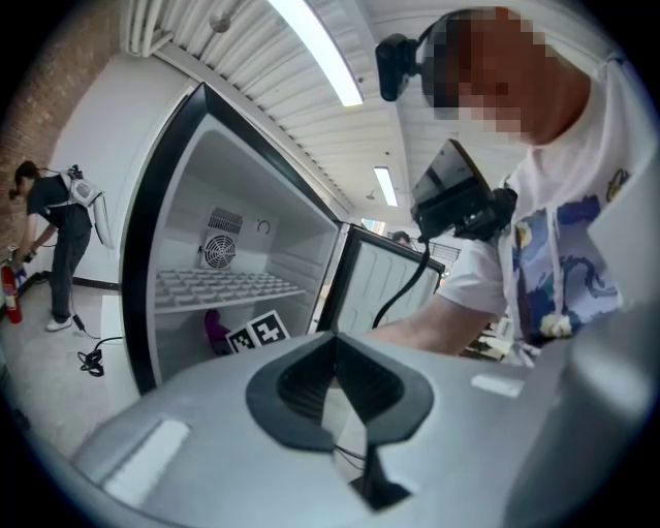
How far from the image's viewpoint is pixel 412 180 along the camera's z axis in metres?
2.22

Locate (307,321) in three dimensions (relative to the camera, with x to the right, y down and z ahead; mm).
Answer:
(-61, 157, 405)

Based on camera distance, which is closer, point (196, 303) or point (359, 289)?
point (196, 303)

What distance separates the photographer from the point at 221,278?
27.9cm

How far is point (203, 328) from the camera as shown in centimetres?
31.8

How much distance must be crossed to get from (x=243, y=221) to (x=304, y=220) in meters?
0.15

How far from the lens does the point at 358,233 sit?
1.271 feet

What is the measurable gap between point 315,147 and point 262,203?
264.2 cm

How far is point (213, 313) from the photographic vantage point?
30.1 centimetres

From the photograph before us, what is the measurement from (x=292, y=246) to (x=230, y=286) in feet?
0.69

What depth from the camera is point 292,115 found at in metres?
1.57

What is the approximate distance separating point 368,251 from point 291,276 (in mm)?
222

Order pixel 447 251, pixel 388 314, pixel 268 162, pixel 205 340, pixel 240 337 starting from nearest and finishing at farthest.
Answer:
pixel 268 162 → pixel 240 337 → pixel 205 340 → pixel 388 314 → pixel 447 251

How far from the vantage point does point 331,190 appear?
11.315ft

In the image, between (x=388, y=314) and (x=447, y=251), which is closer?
(x=388, y=314)

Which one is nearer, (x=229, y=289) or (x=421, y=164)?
(x=229, y=289)

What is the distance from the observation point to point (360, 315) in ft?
1.39

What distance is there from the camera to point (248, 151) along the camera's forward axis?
0.12 m

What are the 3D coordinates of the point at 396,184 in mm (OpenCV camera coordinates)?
(1236, -1481, 2564)

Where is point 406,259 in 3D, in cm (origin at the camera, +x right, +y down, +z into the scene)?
(23.3, -1.2, 44.4)

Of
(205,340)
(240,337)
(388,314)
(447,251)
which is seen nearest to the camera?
(240,337)

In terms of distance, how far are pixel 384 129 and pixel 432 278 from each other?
196.0 centimetres

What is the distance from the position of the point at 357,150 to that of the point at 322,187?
1434mm
